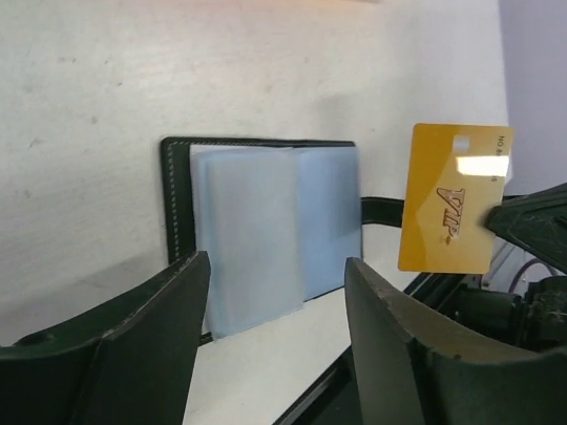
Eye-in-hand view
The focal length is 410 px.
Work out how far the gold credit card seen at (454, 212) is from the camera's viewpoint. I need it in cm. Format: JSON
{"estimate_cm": 22.9}
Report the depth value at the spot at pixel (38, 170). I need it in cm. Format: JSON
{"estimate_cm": 15.5}
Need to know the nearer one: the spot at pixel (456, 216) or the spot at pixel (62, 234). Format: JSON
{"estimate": "spot at pixel (62, 234)"}
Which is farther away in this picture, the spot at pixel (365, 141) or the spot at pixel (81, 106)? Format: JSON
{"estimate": "spot at pixel (365, 141)"}
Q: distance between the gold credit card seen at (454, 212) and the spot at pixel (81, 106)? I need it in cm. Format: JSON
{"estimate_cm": 19.3}
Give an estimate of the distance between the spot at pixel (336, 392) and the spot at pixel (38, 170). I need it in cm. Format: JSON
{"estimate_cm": 24.7}
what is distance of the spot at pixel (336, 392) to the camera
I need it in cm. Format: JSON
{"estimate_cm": 30.2}
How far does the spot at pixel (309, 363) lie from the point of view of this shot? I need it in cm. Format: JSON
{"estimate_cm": 27.4}
